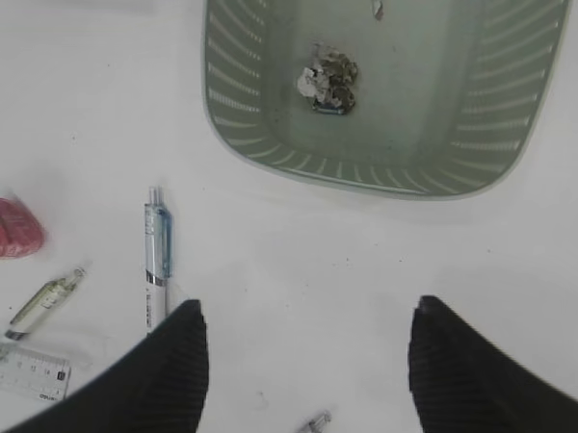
the blue pen at <157, 216> left/right of gripper: Left
approach-axis distance from the jaw tips to the blue pen at <157, 216>: 7.0 inches
